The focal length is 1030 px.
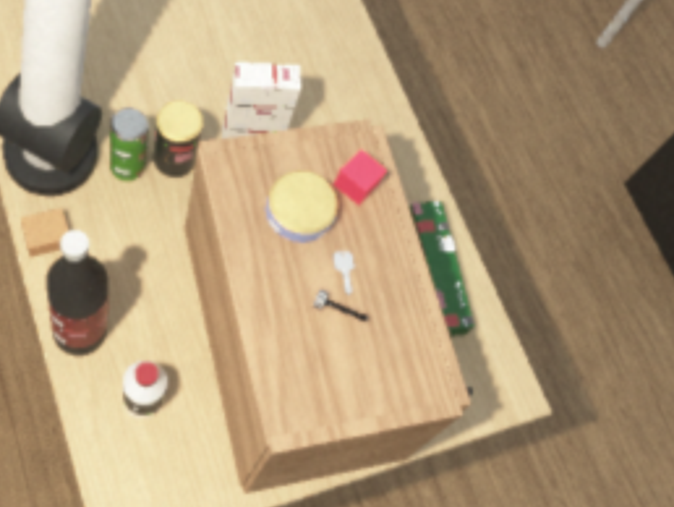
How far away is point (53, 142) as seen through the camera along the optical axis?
135.1 cm

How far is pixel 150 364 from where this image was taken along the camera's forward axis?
1.282 metres

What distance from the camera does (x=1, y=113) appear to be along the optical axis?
4.437ft

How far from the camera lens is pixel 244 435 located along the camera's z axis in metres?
1.273

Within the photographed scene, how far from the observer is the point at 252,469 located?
4.124ft

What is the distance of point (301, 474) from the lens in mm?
1324

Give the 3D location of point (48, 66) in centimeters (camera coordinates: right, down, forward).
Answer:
(-36.3, -23.4, 125.1)

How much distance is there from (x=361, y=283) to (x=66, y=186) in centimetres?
48.5

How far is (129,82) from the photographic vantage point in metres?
1.571

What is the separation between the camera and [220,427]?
4.563 feet

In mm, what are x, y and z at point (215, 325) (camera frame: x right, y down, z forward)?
(-162, 95, 1354)
